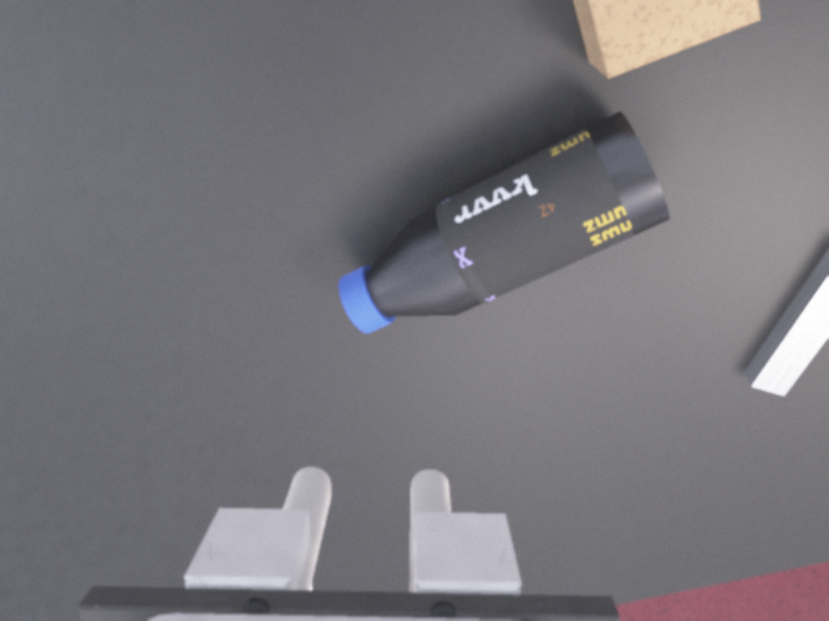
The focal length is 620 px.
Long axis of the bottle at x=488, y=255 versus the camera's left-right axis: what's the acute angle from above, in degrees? 30 deg
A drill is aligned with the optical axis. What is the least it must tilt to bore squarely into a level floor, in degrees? 30 deg
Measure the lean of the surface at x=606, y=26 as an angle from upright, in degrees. 90 deg
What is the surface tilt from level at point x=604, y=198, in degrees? 10 deg
